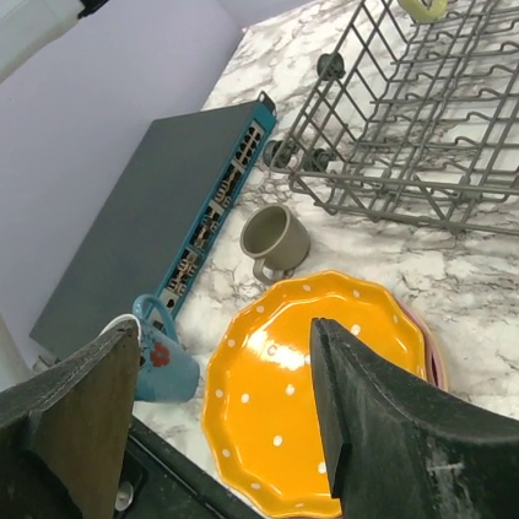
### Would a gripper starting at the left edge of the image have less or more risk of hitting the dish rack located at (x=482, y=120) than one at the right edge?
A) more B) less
B) less

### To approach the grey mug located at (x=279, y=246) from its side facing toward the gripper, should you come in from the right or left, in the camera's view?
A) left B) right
A) left

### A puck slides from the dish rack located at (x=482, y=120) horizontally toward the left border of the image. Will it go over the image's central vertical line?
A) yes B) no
A) yes

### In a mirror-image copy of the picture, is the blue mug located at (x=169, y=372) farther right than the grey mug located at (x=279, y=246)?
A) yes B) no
A) yes

